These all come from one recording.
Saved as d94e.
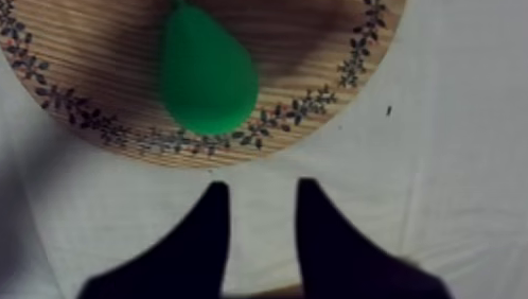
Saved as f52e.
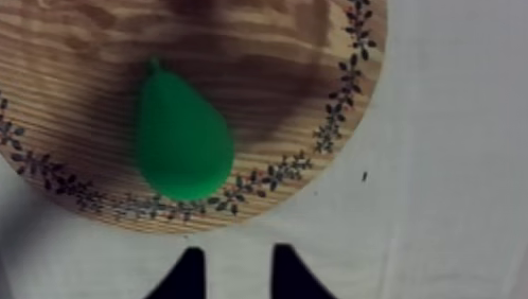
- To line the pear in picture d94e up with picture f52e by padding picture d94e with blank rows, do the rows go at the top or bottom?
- Top.
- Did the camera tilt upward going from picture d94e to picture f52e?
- Yes.
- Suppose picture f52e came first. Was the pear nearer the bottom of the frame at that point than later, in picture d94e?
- Yes.
